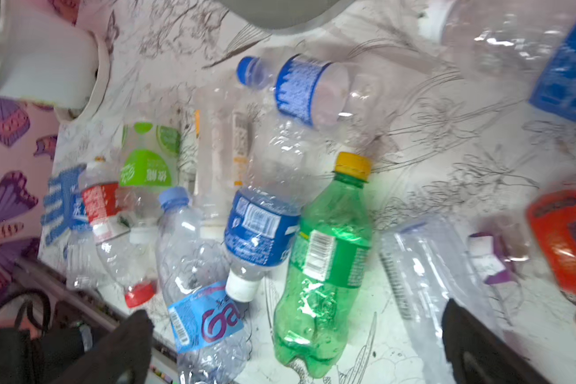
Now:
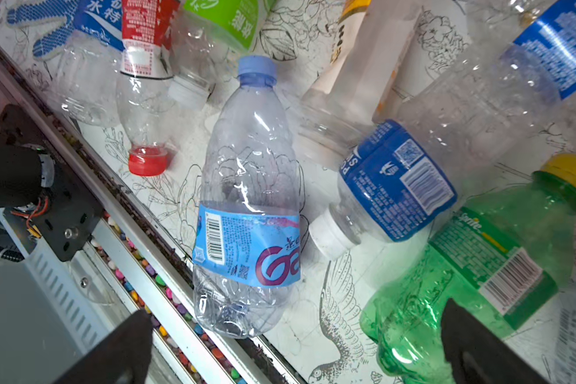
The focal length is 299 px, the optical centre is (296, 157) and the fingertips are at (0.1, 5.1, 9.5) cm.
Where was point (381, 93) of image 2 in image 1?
[235, 175]
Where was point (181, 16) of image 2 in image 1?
[121, 190]
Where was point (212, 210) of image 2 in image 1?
[170, 306]
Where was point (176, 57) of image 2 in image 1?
[129, 215]
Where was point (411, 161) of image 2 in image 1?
[244, 210]
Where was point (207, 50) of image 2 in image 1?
[138, 203]
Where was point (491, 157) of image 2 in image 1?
[304, 178]
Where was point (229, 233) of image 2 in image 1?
[182, 317]
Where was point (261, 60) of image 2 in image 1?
[170, 190]
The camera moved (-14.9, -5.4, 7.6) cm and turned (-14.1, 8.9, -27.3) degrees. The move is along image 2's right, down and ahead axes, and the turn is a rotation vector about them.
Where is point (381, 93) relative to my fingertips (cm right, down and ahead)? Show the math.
Same point in image 1: (235, 175)
Lens distortion: small
Corrected for the turn = (235, 175) rotated by (14.1, -8.9, 27.3) degrees = (200, 58)
Disparity in x = 200 - 381 = -181 px
Pixels from centre = 200 - 296 = -96 px
Depth = (focal length * move right - pixels from centre * move ahead) / disparity = (299 * (-14.9) - (-96) * 7.6) / (-181) = (-4455.1 - (-729.6)) / (-181) = -3725.5 / (-181) = 20.6 cm
Right of the camera ~ 5.8 cm
Down from the camera ~ -4.1 cm
Offset = (right, down, depth) - fingertips = (5.8, -4.1, 20.6) - (0.1, 5.1, 9.5) = (5.7, -9.2, 11.1) cm
Between the fingers? no
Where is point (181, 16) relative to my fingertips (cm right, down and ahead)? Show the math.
Same point in image 1: (121, 190)
Lens distortion: small
Corrected for the turn = (121, 190) rotated by (14.1, -8.9, 27.3) degrees = (68, 8)
Disparity in x = 68 - 181 = -113 px
Pixels from centre = 68 - 296 = -228 px
Depth = (focal length * move right - pixels from centre * move ahead) / disparity = (299 * (-14.9) - (-228) * 7.6) / (-113) = (-4455.1 - (-1732.8)) / (-113) = -2722.3 / (-113) = 24.1 cm
Right of the camera ~ -9.3 cm
Down from the camera ~ -10.7 cm
Offset = (right, down, depth) - fingertips = (-9.3, -10.7, 24.1) - (0.1, 5.1, 9.5) = (-9.4, -15.8, 14.6) cm
Between the fingers? no
